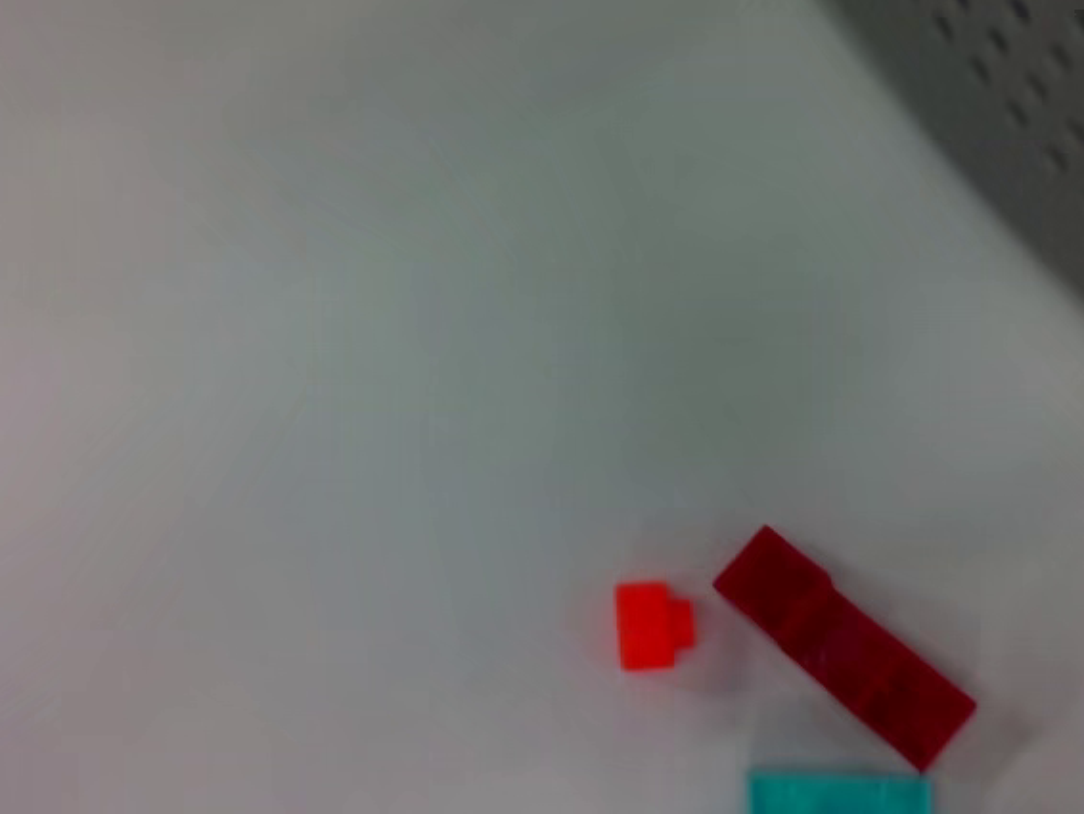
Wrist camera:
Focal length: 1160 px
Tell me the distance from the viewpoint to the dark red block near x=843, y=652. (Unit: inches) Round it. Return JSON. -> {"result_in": 9}
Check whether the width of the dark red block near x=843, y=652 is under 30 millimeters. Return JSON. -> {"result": true}
